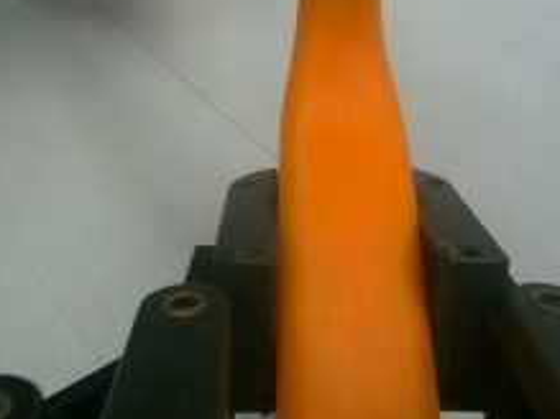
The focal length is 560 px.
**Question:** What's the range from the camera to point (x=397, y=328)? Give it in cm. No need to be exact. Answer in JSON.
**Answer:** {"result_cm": 8}

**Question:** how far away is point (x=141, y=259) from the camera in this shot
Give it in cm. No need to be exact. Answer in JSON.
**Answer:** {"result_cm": 20}

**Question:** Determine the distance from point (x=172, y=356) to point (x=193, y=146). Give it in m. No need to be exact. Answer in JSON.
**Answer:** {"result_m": 0.16}

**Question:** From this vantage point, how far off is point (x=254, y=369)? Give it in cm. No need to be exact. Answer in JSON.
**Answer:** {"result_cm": 8}

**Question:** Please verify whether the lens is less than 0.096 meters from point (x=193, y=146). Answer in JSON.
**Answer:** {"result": false}

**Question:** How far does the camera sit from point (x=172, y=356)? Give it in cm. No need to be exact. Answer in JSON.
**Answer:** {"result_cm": 6}

